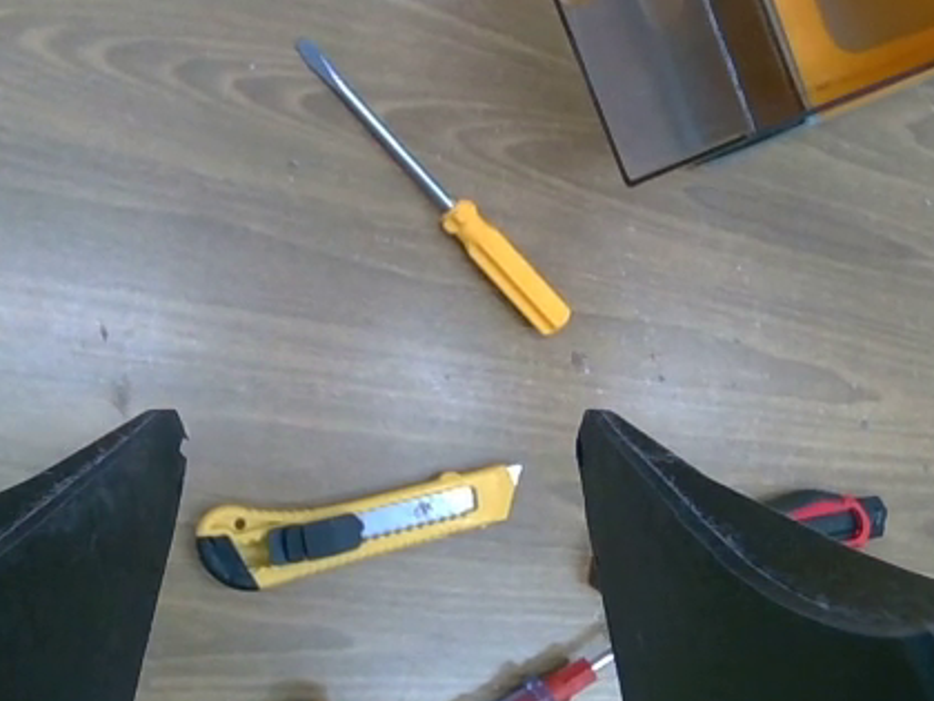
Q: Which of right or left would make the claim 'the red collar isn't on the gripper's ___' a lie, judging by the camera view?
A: Right
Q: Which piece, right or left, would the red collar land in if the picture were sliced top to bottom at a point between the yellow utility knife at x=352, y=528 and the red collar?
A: Right
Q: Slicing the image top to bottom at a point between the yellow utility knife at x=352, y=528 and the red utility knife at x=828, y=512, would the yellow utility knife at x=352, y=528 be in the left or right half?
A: Left
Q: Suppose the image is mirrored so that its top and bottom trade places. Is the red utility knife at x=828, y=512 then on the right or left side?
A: Right
